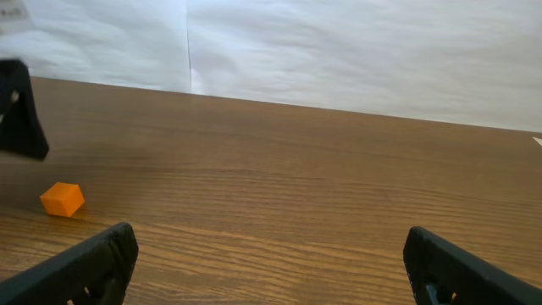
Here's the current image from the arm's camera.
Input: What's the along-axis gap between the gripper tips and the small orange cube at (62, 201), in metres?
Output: 0.164 metres.
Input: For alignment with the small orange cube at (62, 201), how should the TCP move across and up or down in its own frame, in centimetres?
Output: Left by 23.1 centimetres, down by 11.3 centimetres.
